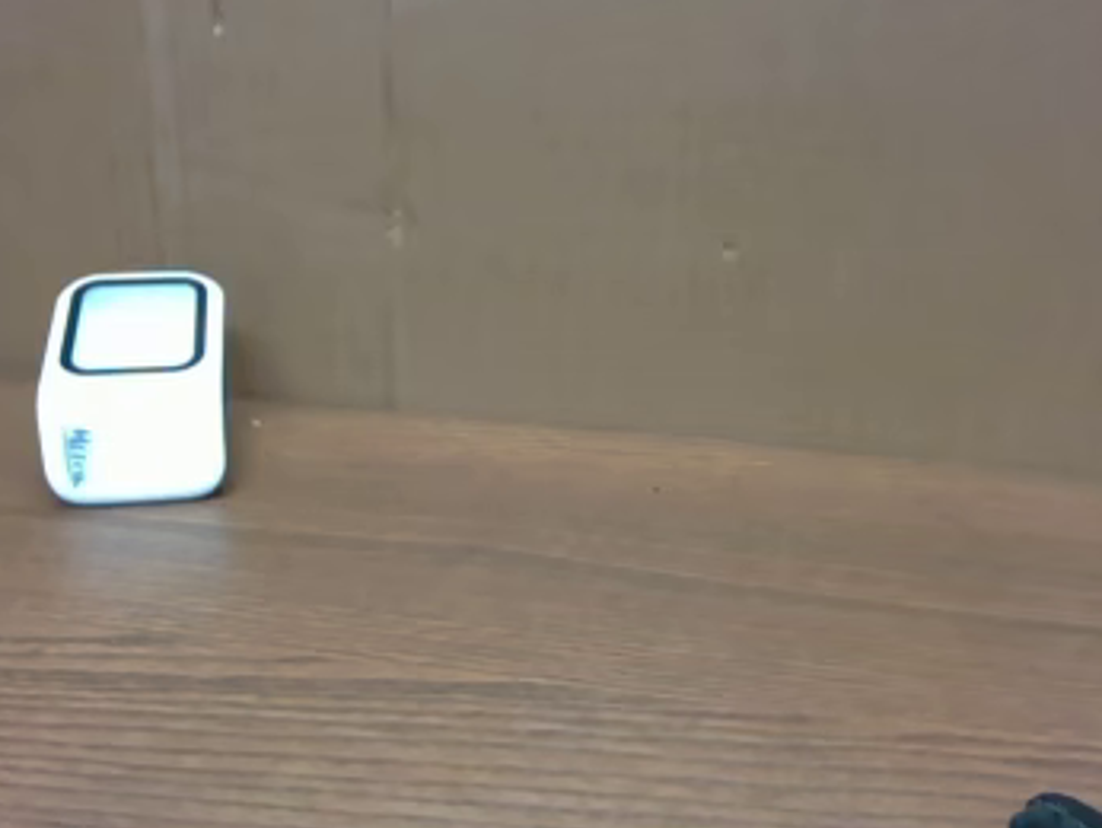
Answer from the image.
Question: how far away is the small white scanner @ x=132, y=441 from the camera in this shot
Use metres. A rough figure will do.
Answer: 0.51 metres.

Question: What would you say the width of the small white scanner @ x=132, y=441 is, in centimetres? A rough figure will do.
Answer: 9 centimetres wide.

